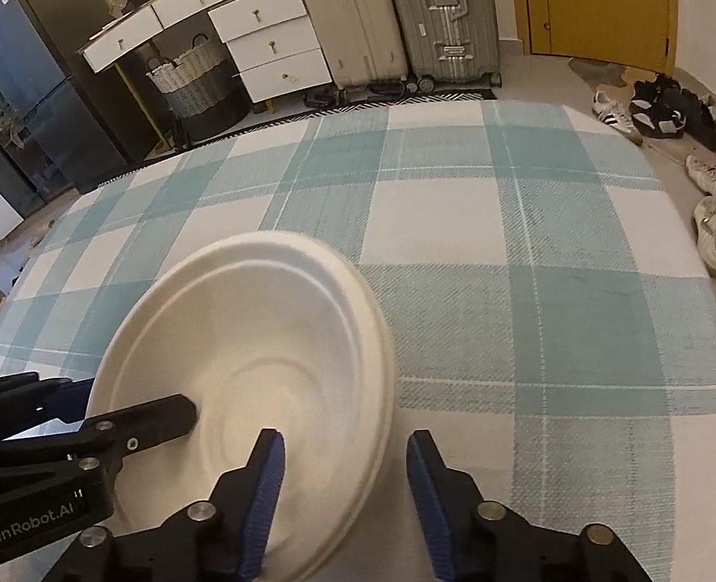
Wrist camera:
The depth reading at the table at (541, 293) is 17.3 cm.
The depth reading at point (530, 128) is 26.1 cm.
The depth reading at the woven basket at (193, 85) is 141.1 cm.
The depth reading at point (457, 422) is 14.5 cm.
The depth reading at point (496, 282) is 18.3 cm.
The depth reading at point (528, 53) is 168.7 cm.
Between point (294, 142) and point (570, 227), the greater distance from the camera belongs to point (294, 142).
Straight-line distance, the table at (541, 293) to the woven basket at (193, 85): 176.9 cm.
